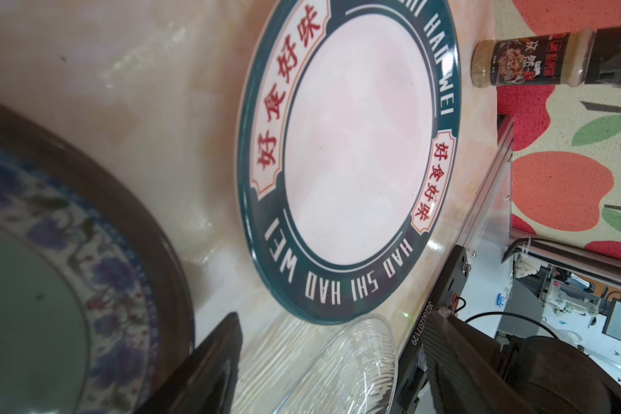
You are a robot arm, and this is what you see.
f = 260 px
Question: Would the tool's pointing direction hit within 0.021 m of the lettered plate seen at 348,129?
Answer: Nope

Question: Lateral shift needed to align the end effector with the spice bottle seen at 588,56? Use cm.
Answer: Estimate: 18.8 cm right.

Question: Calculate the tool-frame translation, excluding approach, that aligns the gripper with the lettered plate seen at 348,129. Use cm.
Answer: The gripper should go 0.7 cm right and 4.6 cm up.

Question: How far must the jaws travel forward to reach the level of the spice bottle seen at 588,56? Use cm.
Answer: About 14.7 cm.

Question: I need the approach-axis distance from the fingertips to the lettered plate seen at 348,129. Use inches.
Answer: Estimated 2.7 in.

